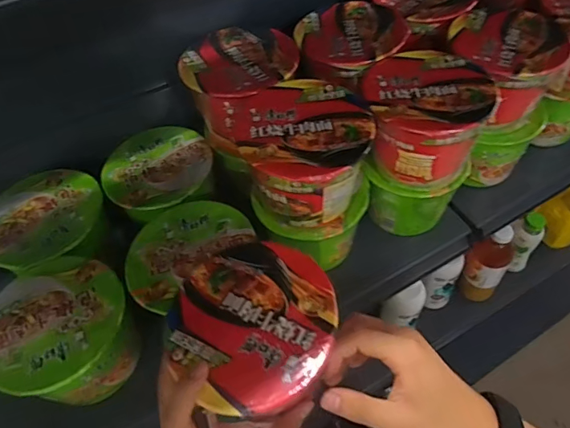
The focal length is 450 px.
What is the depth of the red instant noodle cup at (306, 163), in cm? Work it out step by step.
Edges: (306, 79), (306, 228)
Actual size ≈ 15.7 cm
Size in pixels = 228 − 79 = 149 px
Depth = focal length × actual size / size in pixels = 450 × 15.7 / 149 = 47.4 cm
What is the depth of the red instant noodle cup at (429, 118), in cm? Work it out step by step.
Edges: (358, 91), (498, 90)
Actual size ≈ 15.4 cm
Size in pixels = √((498 − 358)² + (91 − 90)²) = 140 px
Depth = focal length × actual size / size in pixels = 450 × 15.4 / 140 = 49.5 cm
